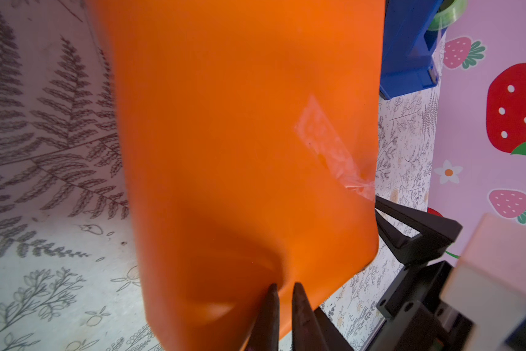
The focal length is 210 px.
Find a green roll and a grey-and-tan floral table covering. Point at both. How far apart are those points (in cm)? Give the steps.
Green roll: pixel (453, 6), depth ≈ 23.8 cm
Grey-and-tan floral table covering: pixel (72, 305), depth ≈ 10.7 cm
Offset in the image plane ≈ 39.1 cm
Depth offset = 23.8 − 10.7 = 13.1 cm
Total distance = √(offset in the image plane² + depth offset²) = √(39.1² + 13.1²) = 41.2 cm
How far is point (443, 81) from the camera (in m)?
0.546
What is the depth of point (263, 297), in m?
0.087
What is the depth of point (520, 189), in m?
0.477
